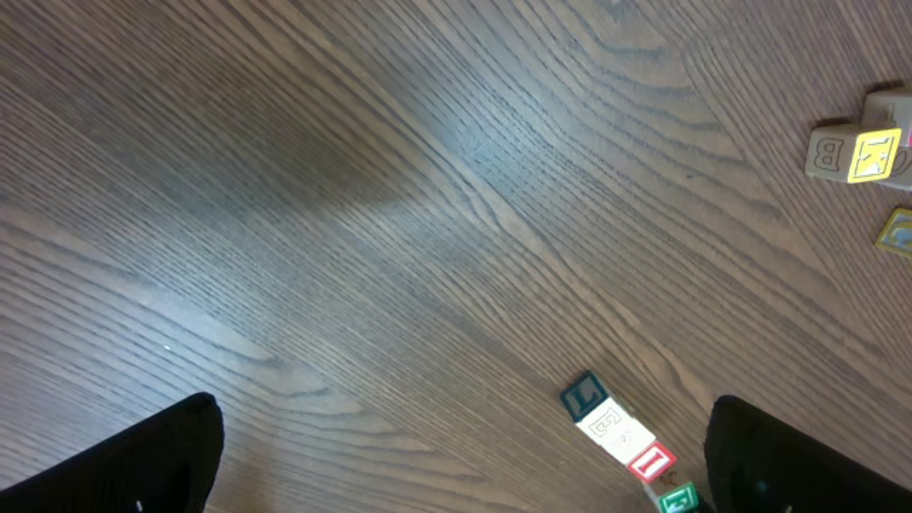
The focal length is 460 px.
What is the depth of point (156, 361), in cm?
26.7
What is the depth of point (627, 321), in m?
0.320
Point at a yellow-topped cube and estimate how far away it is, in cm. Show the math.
Location: (852, 150)
Edges: (850, 181), (855, 124)
Size in pixels = sqrt((855 - 850)**2 + (181 - 124)**2) = 57 px
Actual size ~ 3.3 cm
Depth = focal length * actual size / size in pixels = 460 * 3.3 / 57 = 26.6 cm
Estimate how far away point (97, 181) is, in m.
0.227
